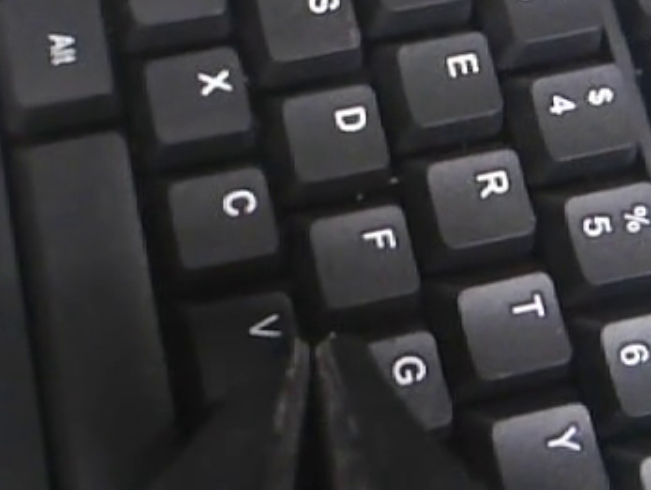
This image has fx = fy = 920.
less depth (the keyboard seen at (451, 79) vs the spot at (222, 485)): The spot at (222, 485).
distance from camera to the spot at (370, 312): 0.13 metres.
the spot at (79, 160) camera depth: 0.13 metres.
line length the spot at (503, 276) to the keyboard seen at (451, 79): 0.03 metres.
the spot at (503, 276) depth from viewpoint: 0.14 metres.
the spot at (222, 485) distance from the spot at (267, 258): 0.06 metres.
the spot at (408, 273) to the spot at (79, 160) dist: 0.05 metres.
